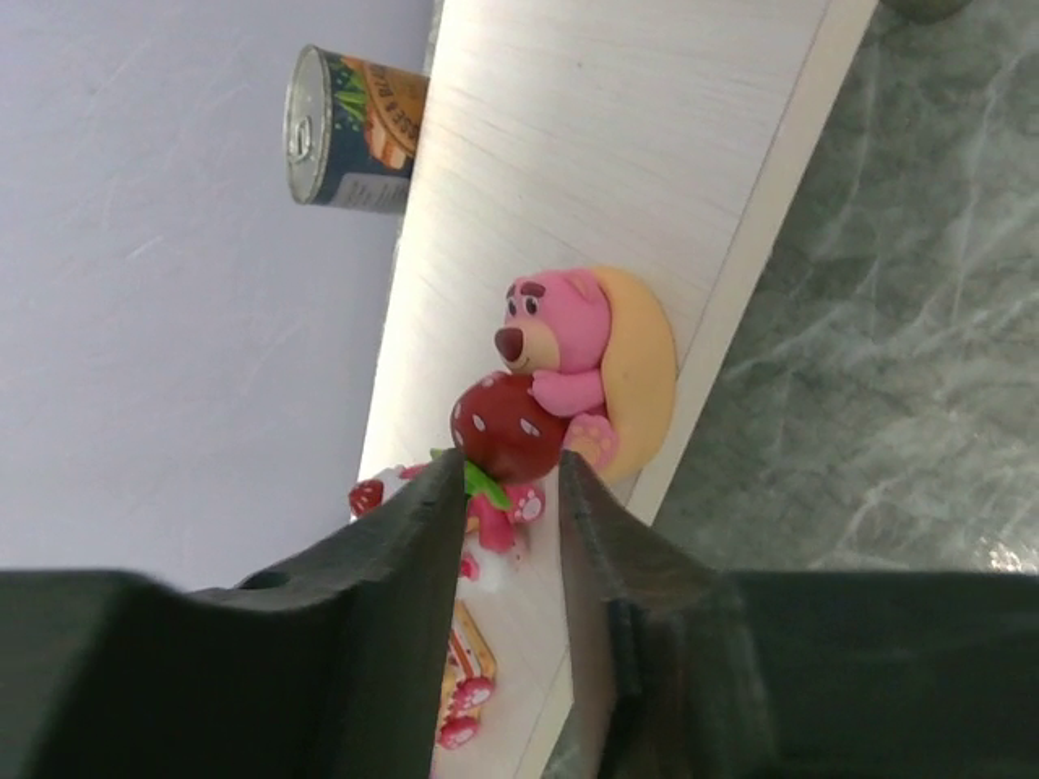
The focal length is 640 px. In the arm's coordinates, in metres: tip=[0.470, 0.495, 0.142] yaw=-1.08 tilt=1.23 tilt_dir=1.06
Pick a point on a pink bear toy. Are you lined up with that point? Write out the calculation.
Pink bear toy: pixel (560, 349)
Going straight down, the gripper lands at: (809, 447)
Offset right in the image ≈ -0.006 m
Offset up in the image ≈ 0.028 m
Image right, in the arm's axes = (cos(yaw), sin(yaw)) = (cos(-1.08), sin(-1.08)) = (0.471, -0.882)
Image up, in the arm's axes = (-sin(yaw), cos(yaw)) = (0.882, 0.471)
Move = offset right · image right + offset up · image up = -0.006 · (0.471, -0.882) + 0.028 · (0.882, 0.471) = (0.022, 0.018) m
Goal = tip + move = (0.470, 0.495) + (0.022, 0.018) = (0.492, 0.513) m
Length of the move = √(0.022² + 0.018²) = 0.028 m
Lined up (within 0.02 m)? 0.028 ≥ 0.02, so no
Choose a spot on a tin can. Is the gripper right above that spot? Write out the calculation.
Tin can: pixel (356, 130)
Going straight down, the gripper lands at: (809, 447)
Offset right in the image ≈ -0.158 m
Offset up in the image ≈ 0.141 m
Image right, in the arm's axes = (cos(yaw), sin(yaw)) = (cos(-1.08), sin(-1.08)) = (0.471, -0.882)
Image up, in the arm's axes = (-sin(yaw), cos(yaw)) = (0.882, 0.471)
Move = offset right · image right + offset up · image up = -0.158 · (0.471, -0.882) + 0.141 · (0.882, 0.471) = (0.050, 0.206) m
Goal = tip + move = (0.470, 0.495) + (0.050, 0.206) = (0.520, 0.701) m
Length of the move = √(0.050² + 0.206²) = 0.212 m
Lined up (within 0.02 m)? 0.212 ≥ 0.02, so no
